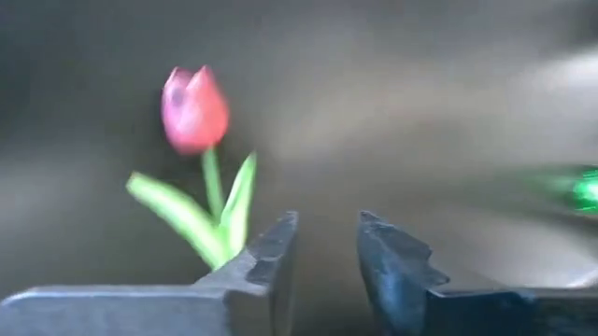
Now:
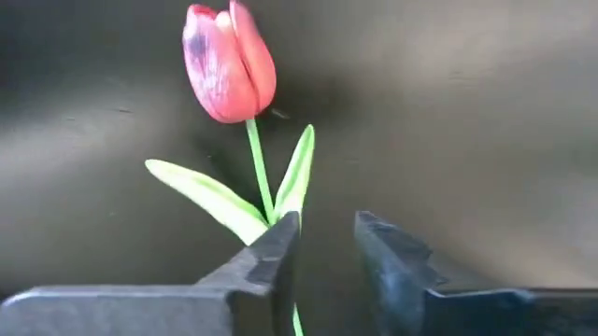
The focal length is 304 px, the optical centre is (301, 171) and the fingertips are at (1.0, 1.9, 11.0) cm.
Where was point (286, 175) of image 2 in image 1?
[231, 194]
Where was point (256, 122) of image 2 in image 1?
[213, 150]
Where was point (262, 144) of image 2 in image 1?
[218, 167]
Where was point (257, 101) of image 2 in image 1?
[216, 132]
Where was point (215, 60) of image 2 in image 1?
[192, 102]
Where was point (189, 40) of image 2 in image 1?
[171, 93]
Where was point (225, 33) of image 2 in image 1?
[198, 88]
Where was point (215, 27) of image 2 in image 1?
[191, 85]
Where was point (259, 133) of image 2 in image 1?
[215, 158]
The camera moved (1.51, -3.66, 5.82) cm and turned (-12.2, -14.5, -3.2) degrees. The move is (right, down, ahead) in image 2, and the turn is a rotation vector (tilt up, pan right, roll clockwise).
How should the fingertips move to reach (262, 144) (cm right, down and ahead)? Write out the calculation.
In image 1: (218, 167)
Lens distortion: small
With the camera's turn undone = (218, 167) rotated by (12.2, 14.5, 3.2) degrees = (298, 100)
Shift in y = 100 - 144 = -44 px
Pixels from centre = 100 - 171 = -71 px
Depth = (focal length * move down - pixels from centre * move ahead) / shift = (304 * (-3.66) - (-71) * 5.82) / (-44) = (-1112.64 - (-413.22)) / (-44) = -699.42 / (-44) = 15.9 cm
Right of the camera = (x - centre x) * depth / focal length = (262 - 301) * 15.9 / 304 = -2.0 cm
Down from the camera = (y - centre y) * depth / focal length = (144 - 171) * 15.9 / 304 = -1.4 cm
Offset = (right, down, depth) - fingertips = (-2.0, -1.4, 15.9) - (1.0, 1.9, 11.0) = (-3.0, -3.3, 4.9) cm
Would closing now pinch that exact spot? no
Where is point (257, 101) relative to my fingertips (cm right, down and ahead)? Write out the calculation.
In image 1: (216, 132)
Lens distortion: small
With the camera's turn undone = (216, 132) rotated by (12.2, 14.5, 3.2) degrees = (297, 63)
Shift in x = 297 - 257 = 40 px
Pixels from centre = 297 - 301 = -4 px
Depth = (focal length * move right - pixels from centre * move ahead) / shift = (304 * 1.51 - (-4) * 5.82) / 40 = (459.04 - (-23.28)) / 40 = 482.32 / 40 = 12.1 cm
Right of the camera = (x - centre x) * depth / focal length = (257 - 301) * 12.1 / 304 = -1.8 cm
Down from the camera = (y - centre y) * depth / focal length = (101 - 171) * 12.1 / 304 = -2.8 cm
Offset = (right, down, depth) - fingertips = (-1.8, -2.8, 12.1) - (1.0, 1.9, 11.0) = (-2.8, -4.7, 1.1) cm
Would closing now pinch that exact spot? no
